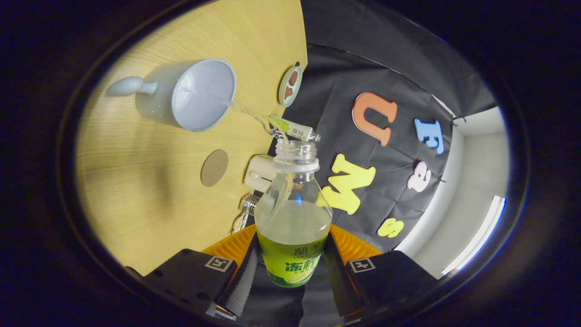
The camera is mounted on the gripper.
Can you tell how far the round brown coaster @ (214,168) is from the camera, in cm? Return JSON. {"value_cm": 38.0}
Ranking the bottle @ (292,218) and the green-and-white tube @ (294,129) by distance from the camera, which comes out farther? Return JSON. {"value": "green-and-white tube"}
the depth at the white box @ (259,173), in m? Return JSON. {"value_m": 0.528}
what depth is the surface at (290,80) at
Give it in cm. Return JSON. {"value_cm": 54.8}
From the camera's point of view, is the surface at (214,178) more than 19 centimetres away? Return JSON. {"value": true}
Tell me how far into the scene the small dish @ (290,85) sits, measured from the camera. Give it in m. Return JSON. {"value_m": 0.590}
